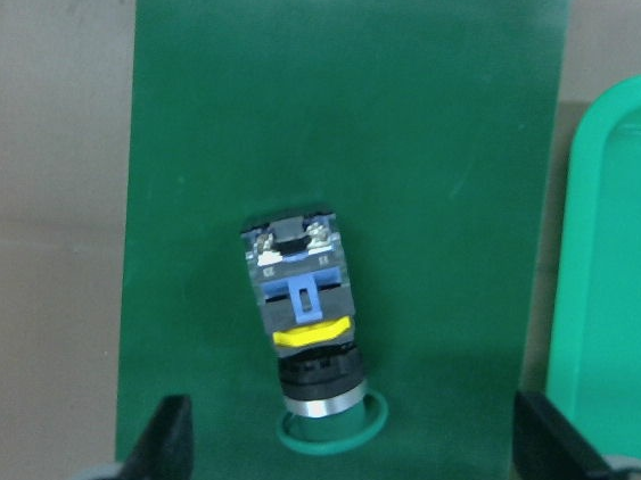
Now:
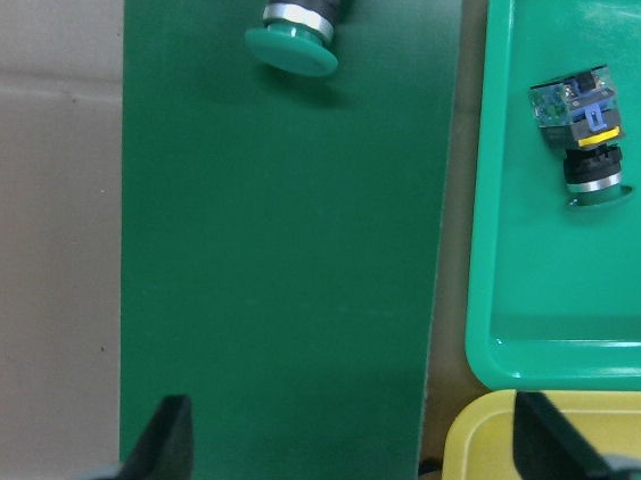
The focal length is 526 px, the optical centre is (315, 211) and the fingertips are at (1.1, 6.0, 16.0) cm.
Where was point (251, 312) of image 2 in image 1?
out of view
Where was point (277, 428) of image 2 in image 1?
out of view
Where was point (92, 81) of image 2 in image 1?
[94, 232]
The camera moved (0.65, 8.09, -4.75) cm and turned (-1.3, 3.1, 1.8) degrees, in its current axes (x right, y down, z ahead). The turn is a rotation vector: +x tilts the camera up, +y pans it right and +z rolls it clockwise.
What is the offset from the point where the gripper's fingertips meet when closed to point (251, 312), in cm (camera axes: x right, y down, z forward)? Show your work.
Match in image 1: out of view, so can't triangulate
Estimated depth ≈ 24.6 cm
Right of the camera = (x - centre x) × depth / focal length = (251 - 315) × 24.6 / 526 = -3.0 cm
Down from the camera = (y - centre y) × depth / focal length = (312 - 211) × 24.6 / 526 = 4.7 cm
Offset = (right, down, depth) - fingertips = (-3.0, 4.7, 24.6) - (1.1, 6.0, 16.0) = (-4.1, -1.3, 8.6) cm
Between the fingers? no
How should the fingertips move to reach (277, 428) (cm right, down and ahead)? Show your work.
Match in image 1: out of view, so can't triangulate
Estimated depth ≈ 25.6 cm
Right of the camera = (x - centre x) × depth / focal length = (277 - 315) × 25.6 / 526 = -1.8 cm
Down from the camera = (y - centre y) × depth / focal length = (428 - 211) × 25.6 / 526 = 10.6 cm
Offset = (right, down, depth) - fingertips = (-1.8, 10.6, 25.6) - (1.1, 6.0, 16.0) = (-2.9, 4.6, 9.6) cm
Between the fingers? no
